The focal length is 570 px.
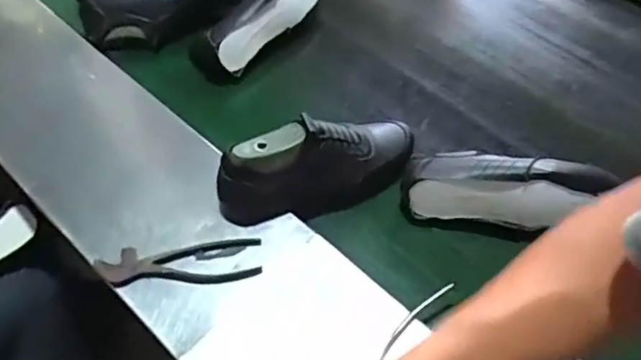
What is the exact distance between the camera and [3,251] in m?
0.865

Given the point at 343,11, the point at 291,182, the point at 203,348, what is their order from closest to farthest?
the point at 203,348 < the point at 291,182 < the point at 343,11

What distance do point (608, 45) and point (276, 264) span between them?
0.720 meters

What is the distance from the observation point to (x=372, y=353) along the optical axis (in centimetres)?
64.6

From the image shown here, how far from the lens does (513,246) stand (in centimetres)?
77.7

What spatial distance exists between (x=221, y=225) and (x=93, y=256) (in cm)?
15.8

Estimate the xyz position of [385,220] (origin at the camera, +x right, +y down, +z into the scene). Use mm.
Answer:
(91, 57, 791)

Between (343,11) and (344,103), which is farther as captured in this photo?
(343,11)

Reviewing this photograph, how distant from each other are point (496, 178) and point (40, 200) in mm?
599

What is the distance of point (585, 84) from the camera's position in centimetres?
94.6

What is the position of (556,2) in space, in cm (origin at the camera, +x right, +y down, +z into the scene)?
(45.2, -34.1, 107.3)

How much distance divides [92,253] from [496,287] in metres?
0.541

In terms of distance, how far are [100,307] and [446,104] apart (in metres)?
0.658

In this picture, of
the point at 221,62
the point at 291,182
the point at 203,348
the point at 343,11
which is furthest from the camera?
the point at 343,11

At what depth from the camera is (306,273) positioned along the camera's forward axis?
0.717 meters

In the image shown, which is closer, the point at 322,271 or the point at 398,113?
the point at 322,271

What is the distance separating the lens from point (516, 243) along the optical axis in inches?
30.58

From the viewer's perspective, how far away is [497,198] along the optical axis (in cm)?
73.6

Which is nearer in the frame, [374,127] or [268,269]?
[268,269]

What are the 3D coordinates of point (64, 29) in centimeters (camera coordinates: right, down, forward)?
(-42.5, -25.0, 97.4)

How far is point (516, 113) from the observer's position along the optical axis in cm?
91.5

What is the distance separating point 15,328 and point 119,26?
507 millimetres

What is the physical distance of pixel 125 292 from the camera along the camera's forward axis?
69.9cm
